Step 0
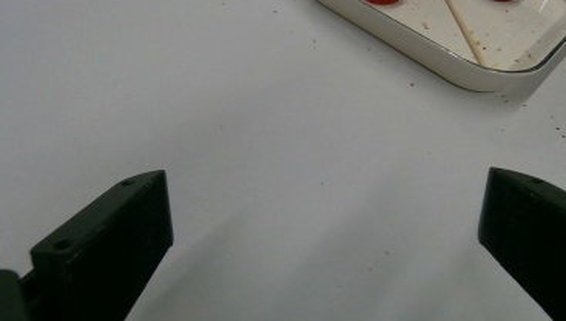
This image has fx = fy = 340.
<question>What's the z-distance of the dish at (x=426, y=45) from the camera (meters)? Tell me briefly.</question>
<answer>About 0.163 m from the camera.</answer>
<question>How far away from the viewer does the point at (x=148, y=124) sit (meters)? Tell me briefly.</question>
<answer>About 0.147 m.</answer>
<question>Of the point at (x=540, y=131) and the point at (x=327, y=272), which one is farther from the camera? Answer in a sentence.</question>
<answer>That's the point at (x=540, y=131).</answer>
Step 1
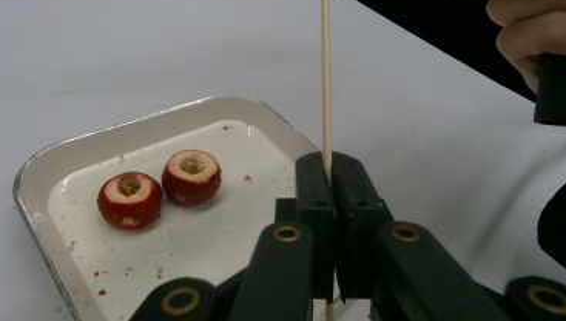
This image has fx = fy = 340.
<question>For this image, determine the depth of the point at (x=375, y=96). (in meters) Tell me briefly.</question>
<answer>About 0.324 m.</answer>
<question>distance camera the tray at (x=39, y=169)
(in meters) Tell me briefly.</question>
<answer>Approximately 0.166 m.</answer>
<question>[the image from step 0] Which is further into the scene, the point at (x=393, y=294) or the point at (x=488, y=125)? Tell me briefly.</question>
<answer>Farther: the point at (x=488, y=125)</answer>
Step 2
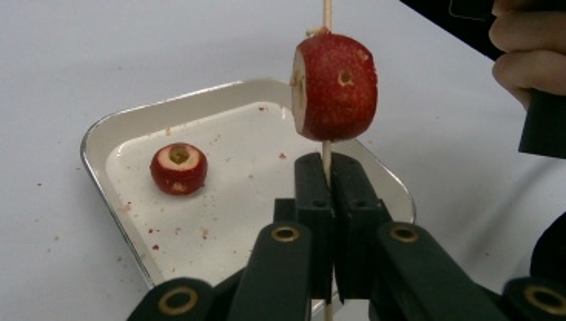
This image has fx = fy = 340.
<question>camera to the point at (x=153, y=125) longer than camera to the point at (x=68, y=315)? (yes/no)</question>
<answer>yes</answer>
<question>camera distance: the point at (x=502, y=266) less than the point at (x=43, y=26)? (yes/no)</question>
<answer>yes</answer>
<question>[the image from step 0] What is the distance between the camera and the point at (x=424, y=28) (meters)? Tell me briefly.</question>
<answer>Somewhere near 0.194 m.</answer>
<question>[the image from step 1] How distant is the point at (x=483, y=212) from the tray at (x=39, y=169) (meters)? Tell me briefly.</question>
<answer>~0.278 m</answer>
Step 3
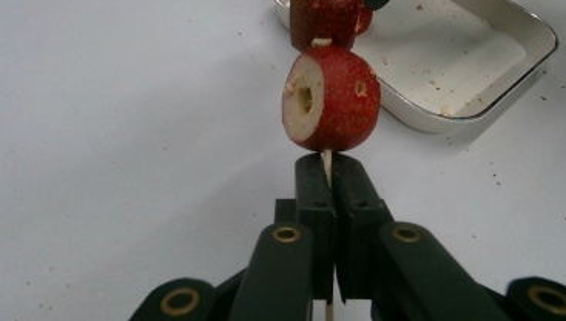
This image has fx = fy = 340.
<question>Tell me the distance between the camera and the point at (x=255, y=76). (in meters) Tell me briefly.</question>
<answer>0.184 m, roughly.</answer>
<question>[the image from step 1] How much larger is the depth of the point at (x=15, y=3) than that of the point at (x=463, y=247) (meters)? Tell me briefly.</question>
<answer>0.083 m farther.</answer>
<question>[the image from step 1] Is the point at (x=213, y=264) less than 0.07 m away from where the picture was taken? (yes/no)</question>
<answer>no</answer>
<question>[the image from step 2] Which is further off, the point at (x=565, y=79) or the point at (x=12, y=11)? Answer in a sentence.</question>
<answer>I'd go with the point at (x=12, y=11).</answer>
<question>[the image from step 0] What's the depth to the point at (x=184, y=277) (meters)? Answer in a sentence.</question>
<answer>I'd estimate 0.111 m.</answer>
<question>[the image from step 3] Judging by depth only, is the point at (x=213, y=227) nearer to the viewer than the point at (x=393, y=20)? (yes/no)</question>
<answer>yes</answer>
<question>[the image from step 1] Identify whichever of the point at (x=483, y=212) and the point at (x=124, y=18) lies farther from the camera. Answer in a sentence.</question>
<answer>The point at (x=124, y=18) is more distant.</answer>
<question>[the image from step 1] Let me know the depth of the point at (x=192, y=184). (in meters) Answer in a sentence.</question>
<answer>It's 0.171 m away.</answer>
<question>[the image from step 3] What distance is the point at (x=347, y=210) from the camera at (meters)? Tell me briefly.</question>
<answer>Maybe 0.076 m.</answer>
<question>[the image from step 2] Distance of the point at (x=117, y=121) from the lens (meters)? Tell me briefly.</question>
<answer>Looks like 0.193 m.</answer>
